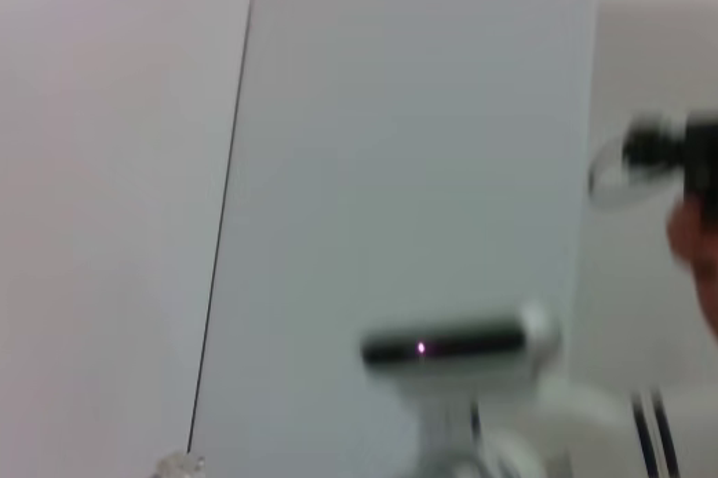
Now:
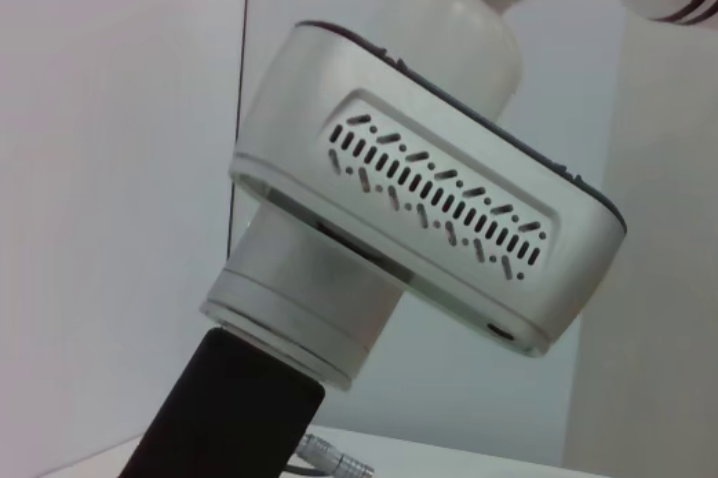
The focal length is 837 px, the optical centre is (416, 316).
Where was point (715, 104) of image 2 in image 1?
[661, 342]
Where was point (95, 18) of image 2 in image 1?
[66, 288]
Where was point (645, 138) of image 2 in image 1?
[597, 374]
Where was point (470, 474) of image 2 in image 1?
out of view
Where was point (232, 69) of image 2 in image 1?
[198, 325]
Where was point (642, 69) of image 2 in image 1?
[589, 310]
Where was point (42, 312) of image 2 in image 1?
out of view
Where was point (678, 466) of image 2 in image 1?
out of view
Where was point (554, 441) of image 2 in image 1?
out of view
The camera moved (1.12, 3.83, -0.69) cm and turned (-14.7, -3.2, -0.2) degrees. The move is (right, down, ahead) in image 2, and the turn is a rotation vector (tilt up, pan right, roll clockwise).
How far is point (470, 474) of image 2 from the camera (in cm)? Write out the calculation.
In image 1: out of view, so can't triangulate
Depth ≈ 81.4 cm
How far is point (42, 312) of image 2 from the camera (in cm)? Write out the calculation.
In image 1: out of view, so can't triangulate
Depth ≈ 63.1 cm
